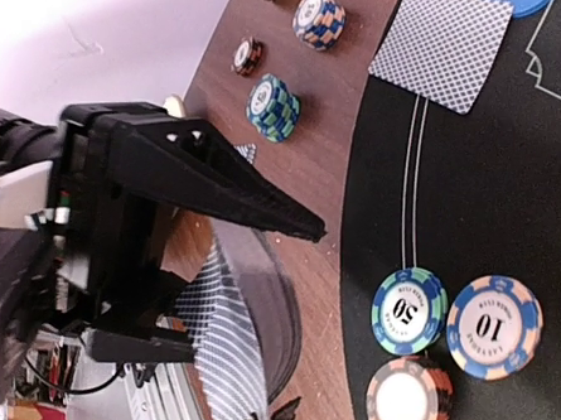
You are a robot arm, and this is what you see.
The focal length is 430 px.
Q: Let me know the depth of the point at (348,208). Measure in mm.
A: 245 mm
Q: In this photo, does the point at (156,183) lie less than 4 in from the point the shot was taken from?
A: no
